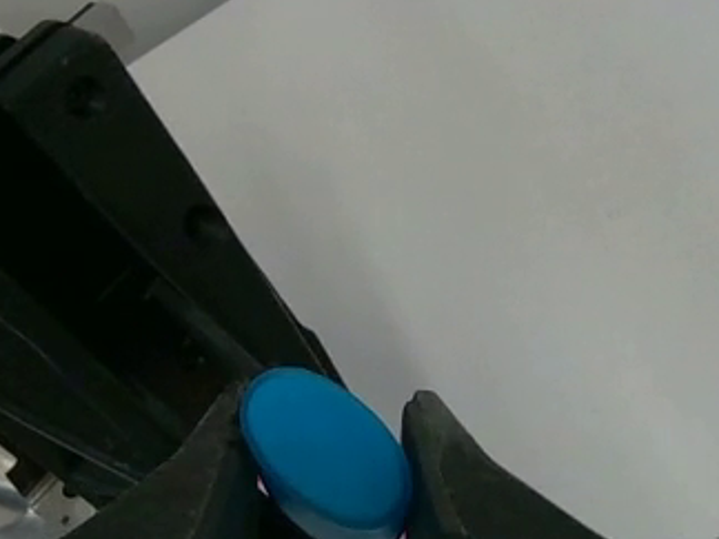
What's the camera's distance to the spot at pixel (369, 258)?
Answer: 51.5 cm
What's the camera's distance to the blue cap at (327, 455)?
Answer: 11.8 cm
What's the camera's distance to the spot at pixel (404, 258)?
Answer: 50.6 cm
What's the camera's distance to the spot at pixel (558, 187)?
Answer: 48.8 cm
What's the camera's distance to the spot at pixel (147, 145)?
Answer: 16.0 cm
What's the camera's distance to the spot at pixel (511, 253)?
Answer: 48.1 cm
For the log: distance between the spot at pixel (249, 236) and the blue cap at (327, 455)?
Answer: 44.5 cm
What's the straight distance from the spot at pixel (147, 145) over to the spot at pixel (511, 253)?
Answer: 34.4 cm
